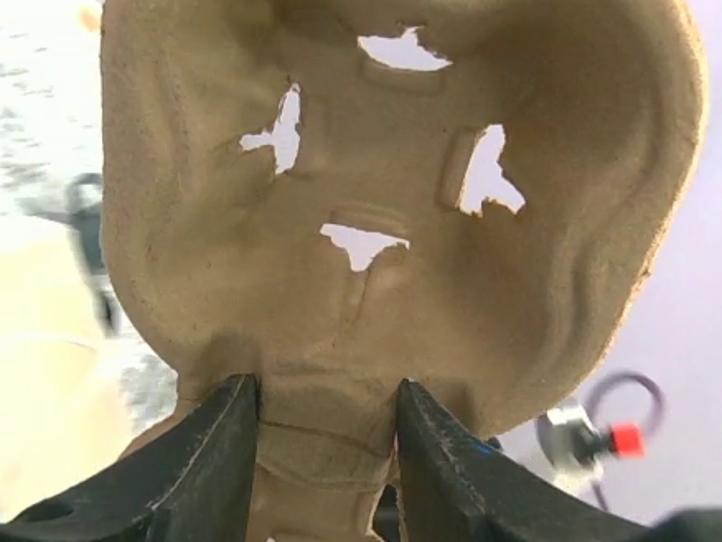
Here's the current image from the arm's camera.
### Range to the brown moulded-pulp cup tray near (393, 122), in mm?
Somewhere near 156mm.

### what is distance of point (688, 275) to the camera
Give it in mm.
Depth: 747mm.

### Could you estimate how far point (159, 269) is from the camera, in mm?
Point (159, 269) sits about 130mm away.

### Point (173, 231) from point (159, 269), distance, in mm?
Close to 9mm.

### What is the depth value of point (607, 378), in mm?
It's 809mm away.

